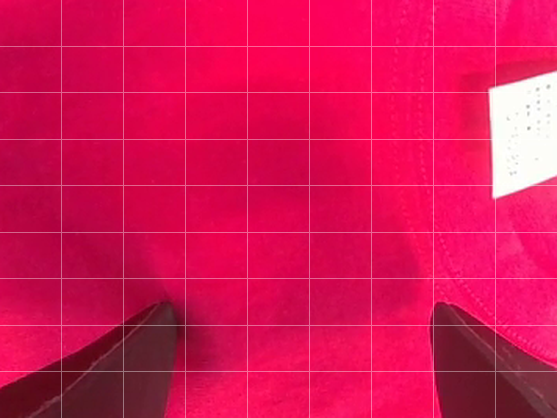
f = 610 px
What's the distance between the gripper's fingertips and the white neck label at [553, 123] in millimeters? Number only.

82

